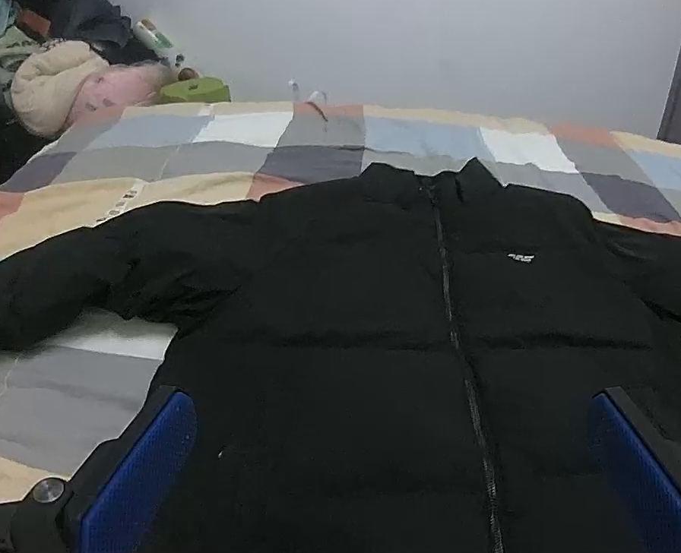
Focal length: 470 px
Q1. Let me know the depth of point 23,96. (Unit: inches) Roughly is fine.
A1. about 56 inches

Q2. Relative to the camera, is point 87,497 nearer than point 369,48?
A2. yes

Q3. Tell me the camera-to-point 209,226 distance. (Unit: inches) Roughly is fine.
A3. about 22 inches

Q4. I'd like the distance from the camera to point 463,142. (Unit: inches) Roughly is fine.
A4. about 36 inches

